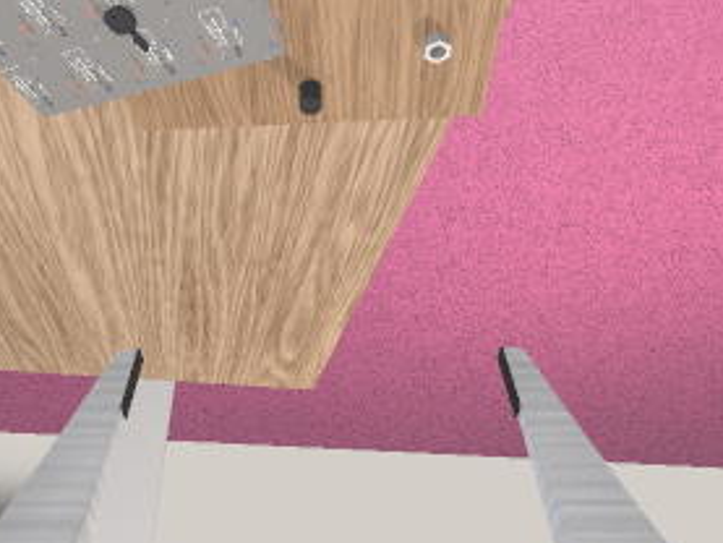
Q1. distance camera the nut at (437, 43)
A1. 0.441 meters.

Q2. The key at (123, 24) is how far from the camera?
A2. 0.394 meters.

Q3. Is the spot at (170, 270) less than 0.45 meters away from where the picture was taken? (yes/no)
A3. No.

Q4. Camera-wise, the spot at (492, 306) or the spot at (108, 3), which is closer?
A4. The spot at (108, 3).

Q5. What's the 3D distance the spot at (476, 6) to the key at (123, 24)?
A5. 0.251 meters.

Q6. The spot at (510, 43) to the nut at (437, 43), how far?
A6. 1.076 meters.

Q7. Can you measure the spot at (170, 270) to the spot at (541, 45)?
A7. 1.087 meters.

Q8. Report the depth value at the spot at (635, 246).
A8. 2.254 meters.

